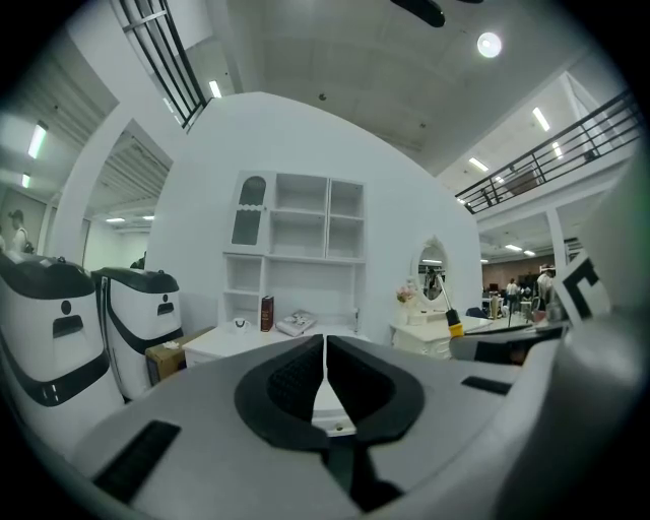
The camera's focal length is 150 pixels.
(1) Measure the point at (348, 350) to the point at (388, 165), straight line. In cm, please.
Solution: Around 198.1 centimeters
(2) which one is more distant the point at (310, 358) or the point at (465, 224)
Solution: The point at (465, 224)
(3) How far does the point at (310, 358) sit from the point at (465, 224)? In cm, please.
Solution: Around 249.5 centimeters
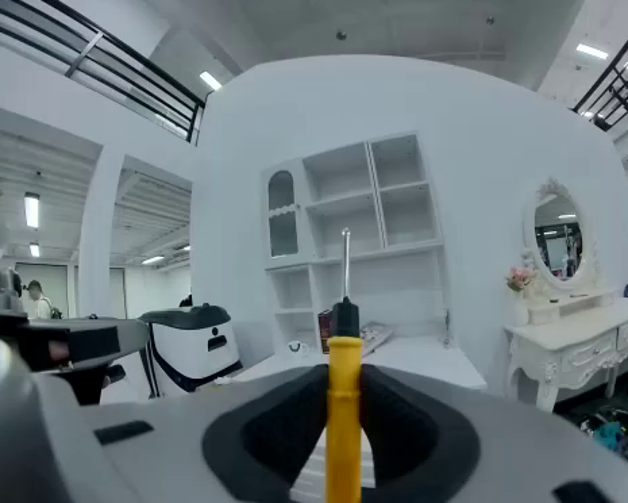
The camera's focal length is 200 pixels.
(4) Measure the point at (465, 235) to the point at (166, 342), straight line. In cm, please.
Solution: Around 189.8 centimeters
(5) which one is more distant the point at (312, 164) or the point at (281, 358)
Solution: The point at (312, 164)
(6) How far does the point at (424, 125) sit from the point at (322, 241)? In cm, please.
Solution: Around 109.5 centimeters
